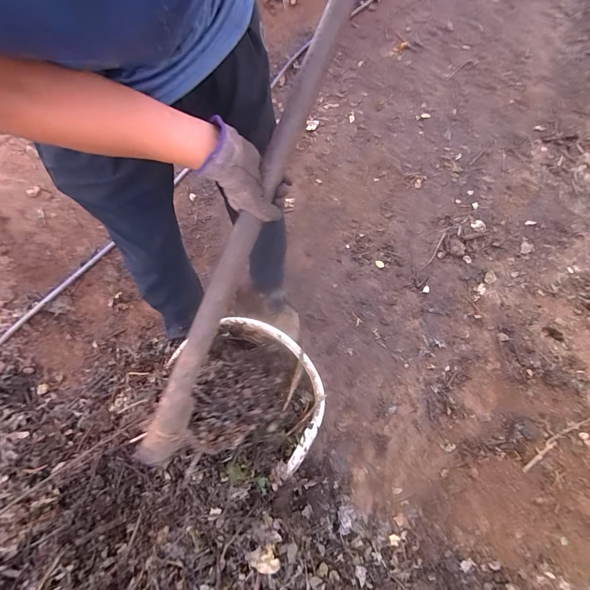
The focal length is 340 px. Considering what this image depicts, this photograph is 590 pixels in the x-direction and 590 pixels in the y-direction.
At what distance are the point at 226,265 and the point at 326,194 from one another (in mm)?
817

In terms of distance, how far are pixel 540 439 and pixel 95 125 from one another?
109.6 centimetres

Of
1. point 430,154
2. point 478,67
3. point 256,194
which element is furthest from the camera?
point 478,67

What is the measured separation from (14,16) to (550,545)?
117.1 centimetres

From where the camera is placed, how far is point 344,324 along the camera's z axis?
1.054 m

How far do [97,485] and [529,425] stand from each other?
1102mm

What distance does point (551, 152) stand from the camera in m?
1.222

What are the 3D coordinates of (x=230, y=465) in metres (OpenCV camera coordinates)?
(-0.128, 0.348, 0.695)

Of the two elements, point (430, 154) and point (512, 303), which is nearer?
point (512, 303)

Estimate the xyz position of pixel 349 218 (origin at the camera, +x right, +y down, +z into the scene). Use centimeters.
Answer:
(19.8, -26.8, 120.6)

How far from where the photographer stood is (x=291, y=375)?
814mm

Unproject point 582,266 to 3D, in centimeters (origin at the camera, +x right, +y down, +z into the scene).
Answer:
(90.4, -9.0, 102.3)

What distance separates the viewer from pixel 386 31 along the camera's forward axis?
5.200 feet

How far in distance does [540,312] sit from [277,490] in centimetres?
89.0

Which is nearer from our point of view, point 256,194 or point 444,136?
point 256,194

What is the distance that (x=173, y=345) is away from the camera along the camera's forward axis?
981mm

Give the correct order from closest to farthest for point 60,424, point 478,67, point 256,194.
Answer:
point 256,194 → point 60,424 → point 478,67

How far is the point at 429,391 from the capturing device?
0.935 meters

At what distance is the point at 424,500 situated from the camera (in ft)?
2.686

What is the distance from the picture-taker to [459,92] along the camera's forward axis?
139.0cm

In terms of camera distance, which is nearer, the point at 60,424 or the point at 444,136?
the point at 60,424

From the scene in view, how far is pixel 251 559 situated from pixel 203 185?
115.0 cm

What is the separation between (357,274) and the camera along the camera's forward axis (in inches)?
44.34
